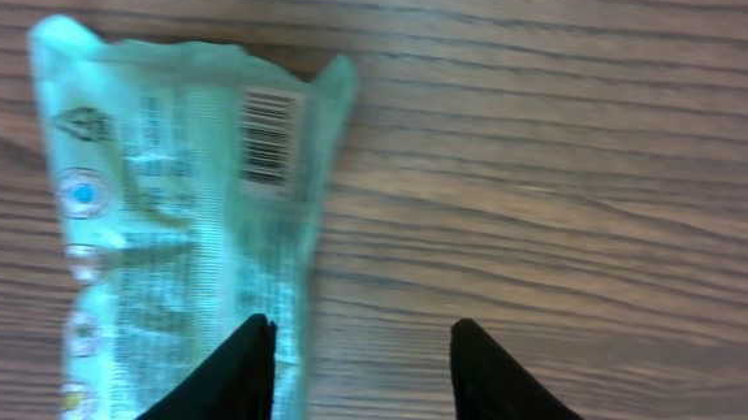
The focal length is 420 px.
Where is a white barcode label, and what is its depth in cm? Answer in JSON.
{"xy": [272, 107], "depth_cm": 11.4}
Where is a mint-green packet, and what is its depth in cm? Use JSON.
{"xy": [191, 135], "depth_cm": 11.4}
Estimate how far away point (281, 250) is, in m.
0.131
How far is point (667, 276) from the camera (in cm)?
16.6
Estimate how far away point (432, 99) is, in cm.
13.7
